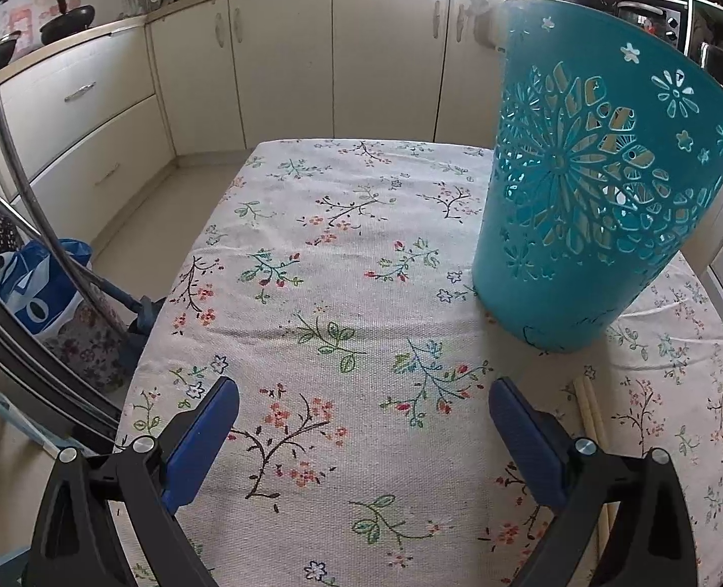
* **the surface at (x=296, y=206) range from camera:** 22 cm.
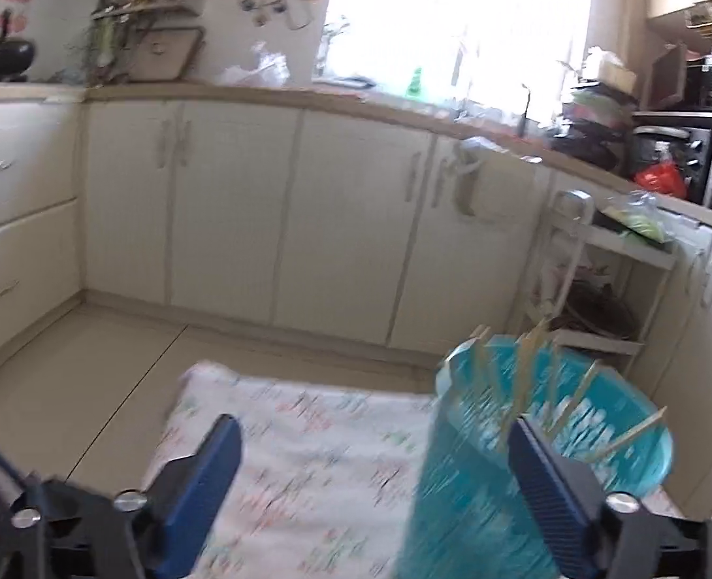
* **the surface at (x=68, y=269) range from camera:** 113 cm.
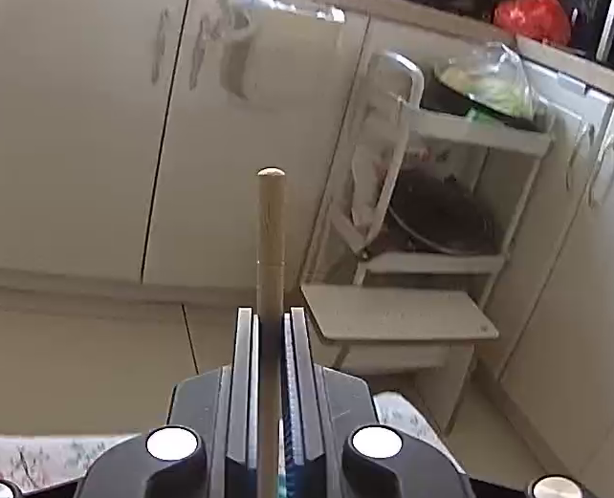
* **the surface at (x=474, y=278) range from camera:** 129 cm.
